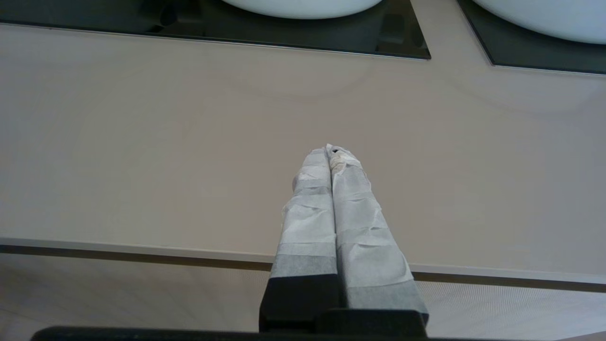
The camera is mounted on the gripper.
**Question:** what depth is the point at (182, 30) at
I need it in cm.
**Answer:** ~36.9cm

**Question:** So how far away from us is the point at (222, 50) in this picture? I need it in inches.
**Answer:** ~13.7in

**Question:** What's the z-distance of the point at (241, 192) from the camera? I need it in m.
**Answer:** ~0.239m

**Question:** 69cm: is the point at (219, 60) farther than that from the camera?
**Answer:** No

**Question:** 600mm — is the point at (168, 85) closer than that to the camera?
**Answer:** Yes

